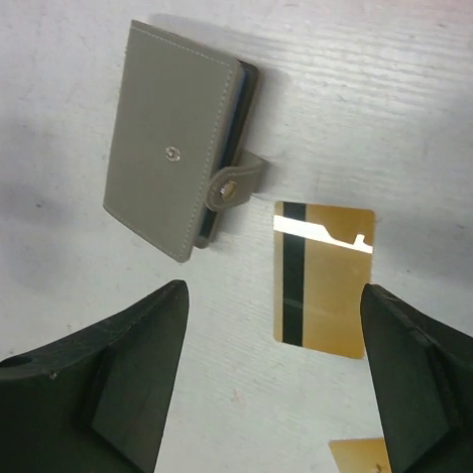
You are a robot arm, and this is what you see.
Where in the image do you see the striped credit card, and how far from the camera (in mm)?
(324, 277), 214mm

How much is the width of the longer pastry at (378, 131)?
I can't find the longer pastry in this picture.

Where in the image do you see the closed card holder, and how far from the camera (in mm)?
(178, 141), 197mm

